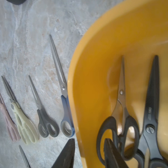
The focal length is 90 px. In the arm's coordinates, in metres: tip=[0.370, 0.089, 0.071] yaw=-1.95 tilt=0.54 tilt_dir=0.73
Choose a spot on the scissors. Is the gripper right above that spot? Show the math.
Scissors: pixel (150, 102)
Spot straight below the gripper: (91, 140)
Gap right in the image ~ 0.051 m
Gap up in the image ~ 0.030 m
Image right, in the arm's axes = (cos(yaw), sin(yaw)) = (cos(-1.95), sin(-1.95)) = (-0.370, -0.929)
Image up, in the arm's axes = (-sin(yaw), cos(yaw)) = (0.929, -0.370)
Move = gap right * image right + gap up * image up = 0.051 * (-0.370, -0.929) + 0.030 * (0.929, -0.370) = (0.009, -0.058) m
Target = tip + move = (0.370, 0.089) + (0.009, -0.058) = (0.379, 0.031) m
Length of the move = sqrt(0.009**2 + (-0.058)**2) = 0.059 m
Lined up (within 0.02 m)? 0.059 >= 0.02, so no
